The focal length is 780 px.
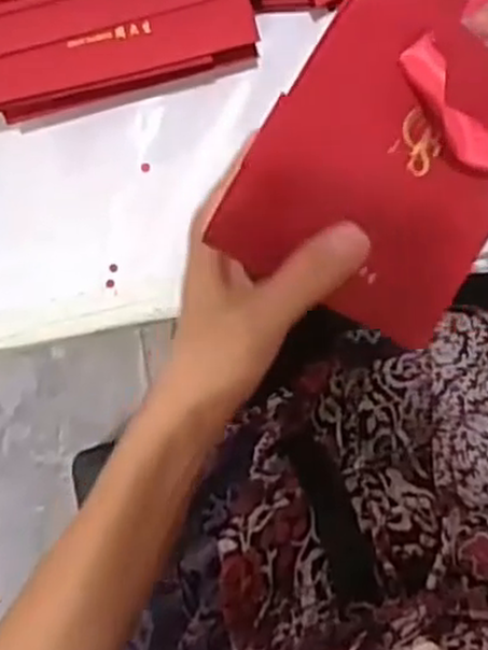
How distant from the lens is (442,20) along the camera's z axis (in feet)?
1.032

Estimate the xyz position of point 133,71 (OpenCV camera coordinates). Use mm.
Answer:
(-57, -129, 391)

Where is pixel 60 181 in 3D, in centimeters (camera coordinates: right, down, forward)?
(-10.5, -8.4, 45.9)

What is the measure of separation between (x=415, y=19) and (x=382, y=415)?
0.977 ft

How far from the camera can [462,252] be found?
37.9cm

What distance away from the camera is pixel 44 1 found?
1.232ft

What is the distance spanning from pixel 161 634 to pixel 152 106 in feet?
0.997

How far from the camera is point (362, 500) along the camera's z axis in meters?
0.476

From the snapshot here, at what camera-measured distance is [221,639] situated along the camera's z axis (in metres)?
0.468

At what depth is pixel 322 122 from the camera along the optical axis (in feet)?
1.062

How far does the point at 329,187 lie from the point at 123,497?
0.156 meters

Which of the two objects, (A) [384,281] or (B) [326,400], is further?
(B) [326,400]

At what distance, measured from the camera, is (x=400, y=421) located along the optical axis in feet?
1.786

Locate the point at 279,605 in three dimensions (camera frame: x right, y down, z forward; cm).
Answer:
(2.2, 14.3, 46.3)

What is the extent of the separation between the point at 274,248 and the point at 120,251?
5.77 inches

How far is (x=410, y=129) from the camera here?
1.113 ft

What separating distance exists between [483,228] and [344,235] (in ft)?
0.339

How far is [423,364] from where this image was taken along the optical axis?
0.549 m

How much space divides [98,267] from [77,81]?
0.113m
